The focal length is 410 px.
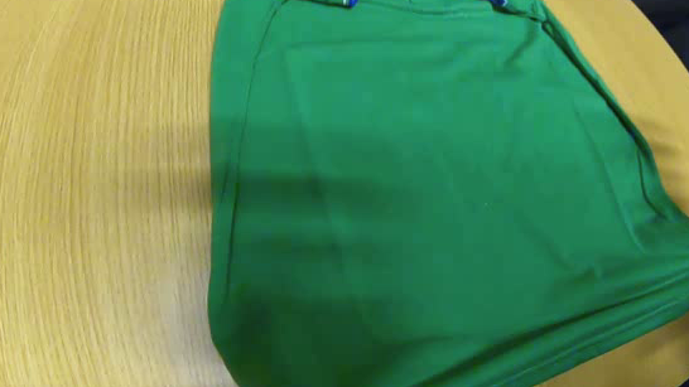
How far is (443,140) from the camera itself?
0.230 meters

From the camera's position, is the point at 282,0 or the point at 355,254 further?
the point at 282,0

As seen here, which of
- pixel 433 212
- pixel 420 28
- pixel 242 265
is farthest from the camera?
pixel 420 28

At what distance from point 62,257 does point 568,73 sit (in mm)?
384

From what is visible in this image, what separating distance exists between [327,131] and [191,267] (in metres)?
0.106

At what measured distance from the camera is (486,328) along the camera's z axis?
186mm

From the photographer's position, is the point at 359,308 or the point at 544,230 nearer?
the point at 359,308

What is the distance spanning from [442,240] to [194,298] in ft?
0.413

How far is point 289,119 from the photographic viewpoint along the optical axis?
212mm

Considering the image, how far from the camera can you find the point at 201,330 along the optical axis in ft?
0.523

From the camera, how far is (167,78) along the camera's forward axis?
0.209 metres

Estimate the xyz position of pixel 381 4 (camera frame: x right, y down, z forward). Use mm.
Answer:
(27, -166, 277)

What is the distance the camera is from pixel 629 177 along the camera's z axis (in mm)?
261

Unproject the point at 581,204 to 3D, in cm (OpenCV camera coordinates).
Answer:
(15.7, 0.2, 23.6)

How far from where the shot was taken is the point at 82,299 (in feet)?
0.492

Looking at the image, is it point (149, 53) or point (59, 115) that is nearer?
point (59, 115)

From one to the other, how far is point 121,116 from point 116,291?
106 millimetres

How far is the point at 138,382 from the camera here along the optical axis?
0.142 m

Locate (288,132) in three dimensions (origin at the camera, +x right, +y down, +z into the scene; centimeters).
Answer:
(-2.9, -3.7, 20.8)

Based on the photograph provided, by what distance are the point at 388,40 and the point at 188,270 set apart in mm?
205

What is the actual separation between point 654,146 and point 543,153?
0.170 metres

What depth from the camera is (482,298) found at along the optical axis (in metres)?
0.193

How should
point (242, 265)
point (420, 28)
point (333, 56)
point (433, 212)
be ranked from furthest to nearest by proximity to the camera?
point (420, 28) > point (333, 56) > point (433, 212) > point (242, 265)
